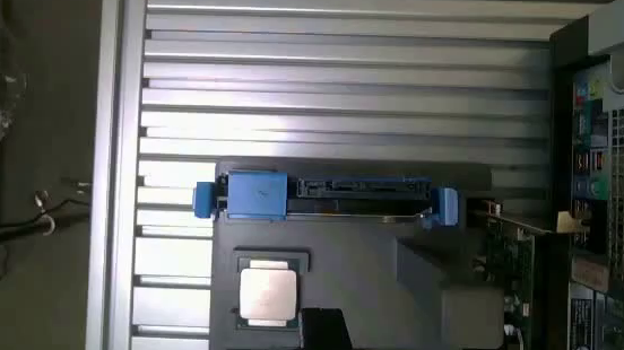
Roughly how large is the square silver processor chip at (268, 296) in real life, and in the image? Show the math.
Real size ≈ 4.3 cm
Endpoints: (268, 269), (268, 325)
Apparent size = 325 − 269 = 56 px
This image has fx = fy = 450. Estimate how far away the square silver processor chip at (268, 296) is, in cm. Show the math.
Distance = focal length × real size / apparent size = 450 × 4.3 / 56 = 34.6 cm
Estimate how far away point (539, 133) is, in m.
0.352
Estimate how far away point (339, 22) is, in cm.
35.9
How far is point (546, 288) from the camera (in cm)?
33.9
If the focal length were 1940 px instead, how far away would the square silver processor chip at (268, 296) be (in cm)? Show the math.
Distance = focal length × real size / apparent size = 1940 × 4.3 / 56 = 149.0 cm
